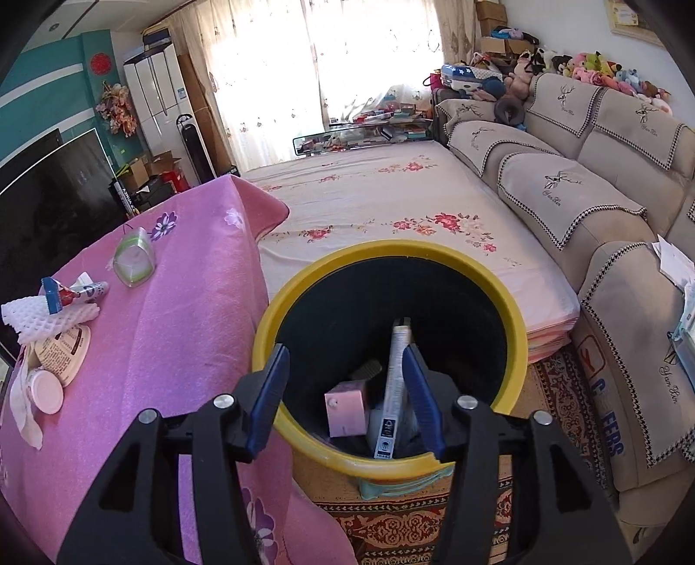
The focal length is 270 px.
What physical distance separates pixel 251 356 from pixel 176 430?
0.15 meters

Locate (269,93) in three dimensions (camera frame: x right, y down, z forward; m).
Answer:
(-0.734, -1.873, 2.055)

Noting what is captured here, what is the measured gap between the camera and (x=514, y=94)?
1.35 m

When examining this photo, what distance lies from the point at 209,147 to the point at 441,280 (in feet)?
8.60

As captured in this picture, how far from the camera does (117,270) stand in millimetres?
227

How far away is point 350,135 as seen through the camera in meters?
2.15

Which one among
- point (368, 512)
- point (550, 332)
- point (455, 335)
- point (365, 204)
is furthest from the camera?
point (365, 204)

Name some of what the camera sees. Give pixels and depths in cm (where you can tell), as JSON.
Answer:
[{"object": "flat white box", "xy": [393, 391]}, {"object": "yellow bin", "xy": [513, 304], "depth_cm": 19.8}]

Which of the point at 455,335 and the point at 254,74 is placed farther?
the point at 254,74

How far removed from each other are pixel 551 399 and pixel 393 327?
2.620 feet

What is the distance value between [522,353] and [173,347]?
0.27 meters

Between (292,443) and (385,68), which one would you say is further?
(385,68)

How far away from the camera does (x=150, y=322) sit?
20.0cm

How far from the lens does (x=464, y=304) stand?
26.0 cm

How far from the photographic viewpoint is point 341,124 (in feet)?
7.44

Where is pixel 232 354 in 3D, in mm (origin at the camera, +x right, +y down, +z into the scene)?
(-85, 54, 185)

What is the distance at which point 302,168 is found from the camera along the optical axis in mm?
1969

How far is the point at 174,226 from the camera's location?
338mm
